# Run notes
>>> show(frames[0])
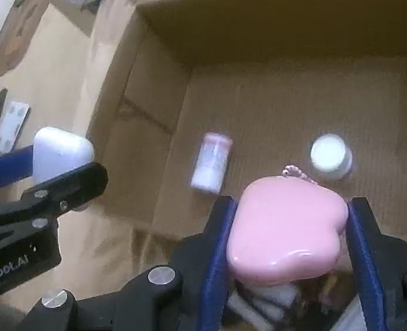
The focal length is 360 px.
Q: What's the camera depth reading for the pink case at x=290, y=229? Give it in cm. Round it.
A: about 10 cm
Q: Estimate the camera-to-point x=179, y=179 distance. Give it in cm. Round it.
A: about 34 cm
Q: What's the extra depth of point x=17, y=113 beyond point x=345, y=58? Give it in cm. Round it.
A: about 130 cm
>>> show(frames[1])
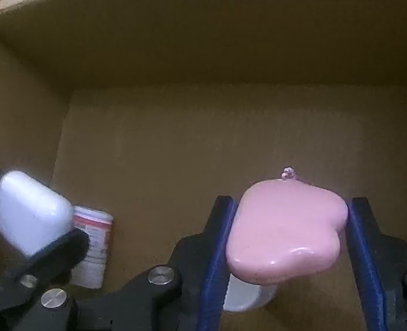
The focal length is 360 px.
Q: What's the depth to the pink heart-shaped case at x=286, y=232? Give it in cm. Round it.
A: about 10 cm
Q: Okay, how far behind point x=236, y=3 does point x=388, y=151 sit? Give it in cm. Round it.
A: about 3 cm
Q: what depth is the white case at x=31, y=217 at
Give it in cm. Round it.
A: about 17 cm
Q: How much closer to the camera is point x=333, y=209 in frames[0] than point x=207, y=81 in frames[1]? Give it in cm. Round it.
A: 11 cm
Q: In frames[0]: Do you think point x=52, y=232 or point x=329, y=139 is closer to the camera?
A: point x=52, y=232
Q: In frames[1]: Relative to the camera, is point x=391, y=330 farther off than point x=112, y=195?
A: no
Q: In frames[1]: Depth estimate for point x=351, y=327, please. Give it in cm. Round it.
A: about 15 cm
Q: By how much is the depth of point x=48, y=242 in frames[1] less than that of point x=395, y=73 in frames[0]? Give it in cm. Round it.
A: 9 cm
